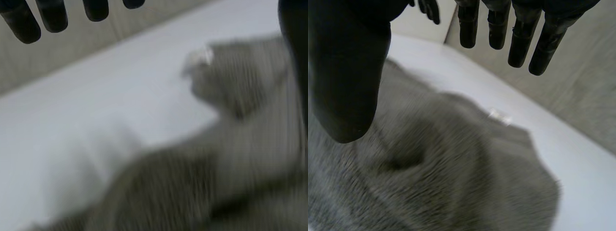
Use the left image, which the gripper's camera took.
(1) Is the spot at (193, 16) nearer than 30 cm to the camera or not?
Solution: no
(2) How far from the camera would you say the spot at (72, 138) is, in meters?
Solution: roughly 0.360 m
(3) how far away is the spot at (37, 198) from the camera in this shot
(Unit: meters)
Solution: roughly 0.286 m
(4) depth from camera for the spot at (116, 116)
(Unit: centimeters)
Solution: roughly 37.3 cm
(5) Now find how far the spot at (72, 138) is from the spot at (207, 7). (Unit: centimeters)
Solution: roughly 46.6 cm
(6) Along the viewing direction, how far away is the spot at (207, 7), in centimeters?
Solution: roughly 66.0 cm
